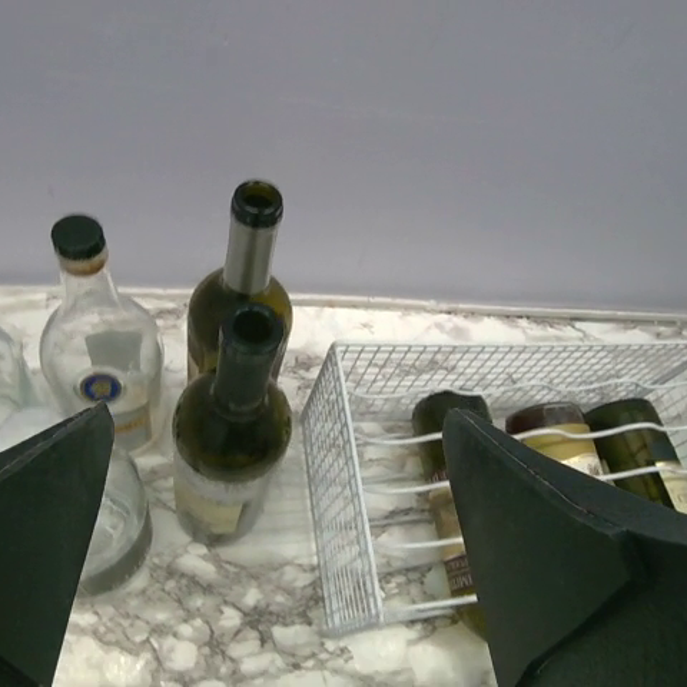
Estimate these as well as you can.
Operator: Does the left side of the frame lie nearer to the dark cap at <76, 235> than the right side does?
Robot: yes
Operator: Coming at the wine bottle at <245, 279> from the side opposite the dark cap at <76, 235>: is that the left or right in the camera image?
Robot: right
